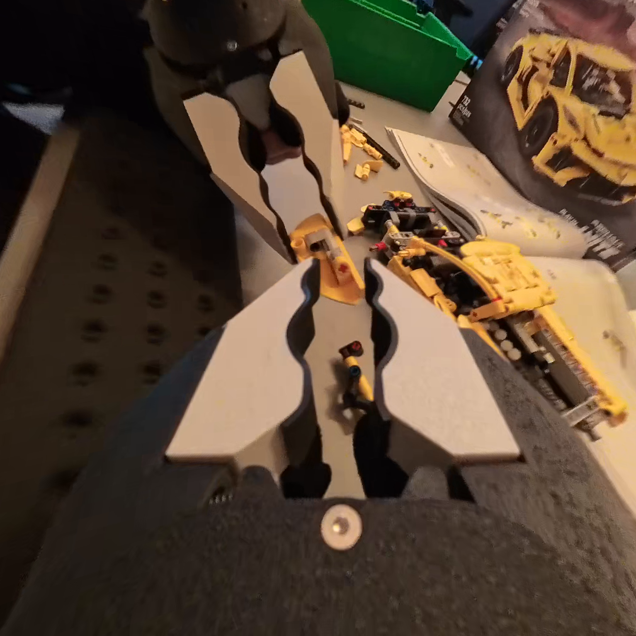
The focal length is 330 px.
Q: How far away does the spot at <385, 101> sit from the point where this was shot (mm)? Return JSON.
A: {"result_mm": 530}
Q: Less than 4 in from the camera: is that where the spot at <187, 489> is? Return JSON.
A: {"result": true}
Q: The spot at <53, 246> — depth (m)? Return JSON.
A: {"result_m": 0.180}
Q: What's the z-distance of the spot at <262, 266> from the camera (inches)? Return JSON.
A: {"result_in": 9.9}
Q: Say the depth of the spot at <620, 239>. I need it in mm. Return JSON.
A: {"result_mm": 392}
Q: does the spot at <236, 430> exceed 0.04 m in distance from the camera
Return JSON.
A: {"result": true}
